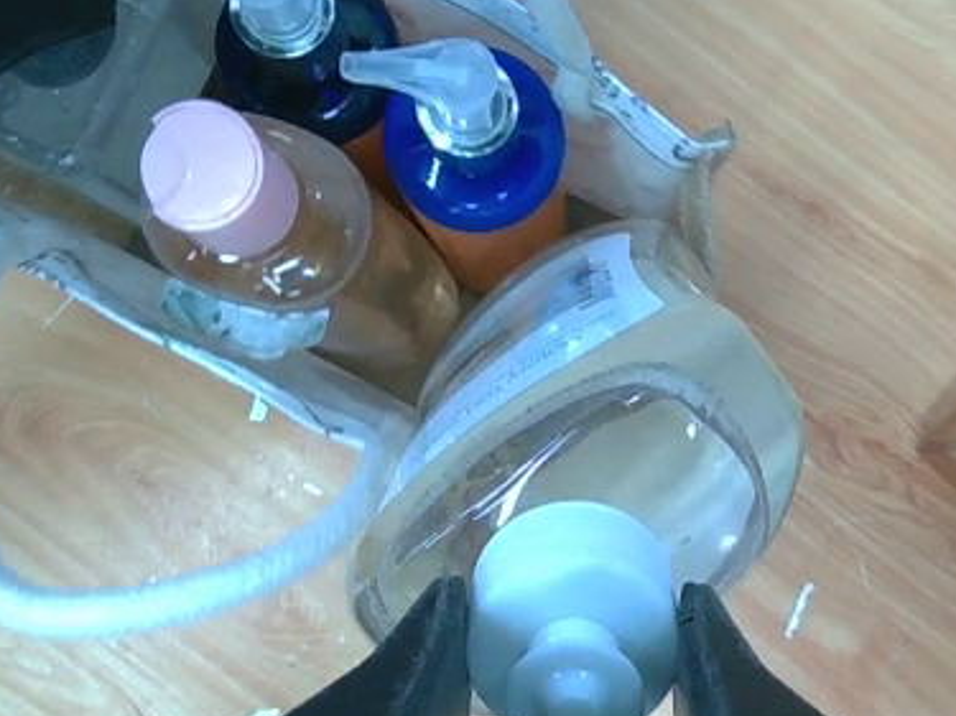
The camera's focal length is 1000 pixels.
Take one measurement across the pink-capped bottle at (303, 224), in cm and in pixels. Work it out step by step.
Physical span ~ 6.4 cm
Endpoints: (259, 357), (329, 147)
Apparent span = sqrt((329 - 259)**2 + (357 - 147)**2) = 221 px
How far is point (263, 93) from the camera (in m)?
0.291
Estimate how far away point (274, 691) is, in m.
0.430
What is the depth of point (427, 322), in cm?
35.7
